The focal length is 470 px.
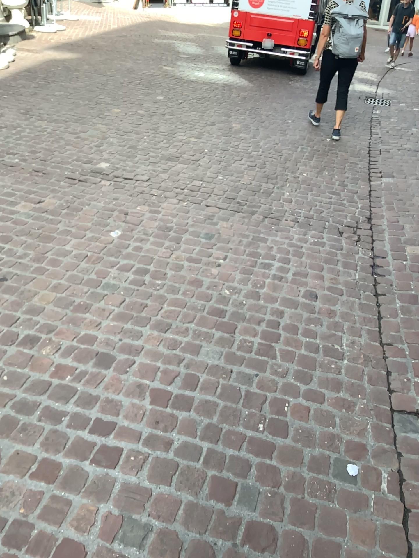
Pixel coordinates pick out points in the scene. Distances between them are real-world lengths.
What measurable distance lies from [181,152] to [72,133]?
1166 millimetres

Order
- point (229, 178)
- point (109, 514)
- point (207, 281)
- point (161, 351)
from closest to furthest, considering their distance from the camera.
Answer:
point (109, 514), point (161, 351), point (207, 281), point (229, 178)

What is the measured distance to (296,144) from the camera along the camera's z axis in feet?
16.1

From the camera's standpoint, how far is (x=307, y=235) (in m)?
3.19

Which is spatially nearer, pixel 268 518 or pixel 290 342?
pixel 268 518

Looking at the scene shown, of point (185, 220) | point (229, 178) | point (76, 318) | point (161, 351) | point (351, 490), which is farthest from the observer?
point (229, 178)

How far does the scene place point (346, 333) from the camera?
2334 mm

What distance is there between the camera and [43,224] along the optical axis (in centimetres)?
302

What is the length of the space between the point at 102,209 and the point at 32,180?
73 cm

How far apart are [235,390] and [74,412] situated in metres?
0.65

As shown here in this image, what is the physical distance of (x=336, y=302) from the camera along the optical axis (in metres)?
2.55

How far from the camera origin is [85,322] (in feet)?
7.35

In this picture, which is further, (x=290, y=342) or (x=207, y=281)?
(x=207, y=281)

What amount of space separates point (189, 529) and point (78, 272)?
154 centimetres

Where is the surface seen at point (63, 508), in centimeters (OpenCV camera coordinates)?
(-46, 75, 149)

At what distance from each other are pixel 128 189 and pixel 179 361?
189cm

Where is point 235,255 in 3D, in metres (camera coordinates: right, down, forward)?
(0.17, -0.11, 2.89)

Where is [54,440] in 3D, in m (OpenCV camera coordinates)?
(-0.55, 0.60, 1.68)

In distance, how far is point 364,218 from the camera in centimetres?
350

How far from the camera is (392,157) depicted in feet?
15.6

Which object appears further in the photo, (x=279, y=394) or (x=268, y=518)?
(x=279, y=394)

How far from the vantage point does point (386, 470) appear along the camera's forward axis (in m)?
1.69

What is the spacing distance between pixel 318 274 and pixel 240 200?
1064 millimetres
